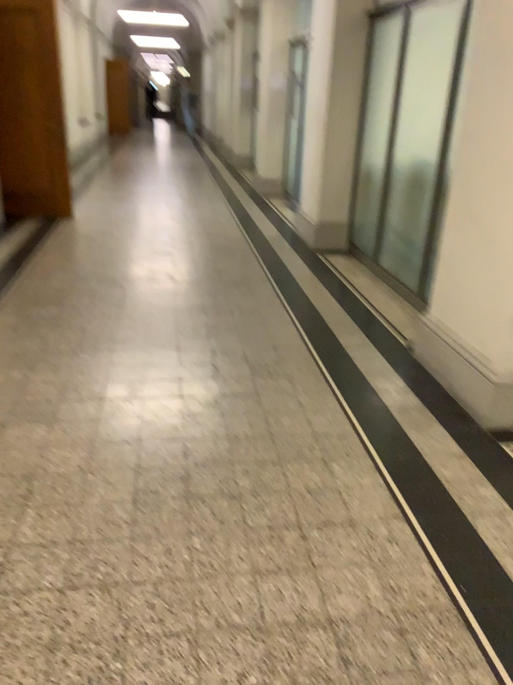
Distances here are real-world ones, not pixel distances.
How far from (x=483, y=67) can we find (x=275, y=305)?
6.86 ft

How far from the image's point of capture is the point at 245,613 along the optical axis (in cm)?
173

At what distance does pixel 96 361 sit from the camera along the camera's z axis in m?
3.27

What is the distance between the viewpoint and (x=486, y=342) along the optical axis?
8.83ft

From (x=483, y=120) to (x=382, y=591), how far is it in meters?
2.19

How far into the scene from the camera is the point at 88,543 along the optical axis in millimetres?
1964

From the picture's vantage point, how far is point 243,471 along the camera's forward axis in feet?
7.83

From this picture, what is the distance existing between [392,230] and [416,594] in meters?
3.47

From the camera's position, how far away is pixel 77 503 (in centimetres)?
215

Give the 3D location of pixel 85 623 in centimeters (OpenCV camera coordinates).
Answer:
(-51, 83, 168)

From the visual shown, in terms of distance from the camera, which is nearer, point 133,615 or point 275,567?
point 133,615

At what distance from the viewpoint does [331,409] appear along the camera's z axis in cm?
288

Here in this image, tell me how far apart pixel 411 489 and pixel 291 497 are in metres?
0.50

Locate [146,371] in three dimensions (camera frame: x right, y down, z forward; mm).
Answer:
(-617, 175, 3178)

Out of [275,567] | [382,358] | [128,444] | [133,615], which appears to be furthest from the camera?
[382,358]

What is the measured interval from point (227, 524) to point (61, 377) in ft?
4.77

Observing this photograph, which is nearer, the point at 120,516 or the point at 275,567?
the point at 275,567

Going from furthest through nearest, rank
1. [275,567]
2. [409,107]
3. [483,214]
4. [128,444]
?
[409,107], [483,214], [128,444], [275,567]

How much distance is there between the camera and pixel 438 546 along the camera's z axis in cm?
203

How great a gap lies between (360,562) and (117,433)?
123cm

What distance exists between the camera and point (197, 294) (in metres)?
4.41

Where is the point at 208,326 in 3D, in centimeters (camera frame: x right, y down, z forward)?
(-33, -9, 383)

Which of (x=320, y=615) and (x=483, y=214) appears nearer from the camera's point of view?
(x=320, y=615)
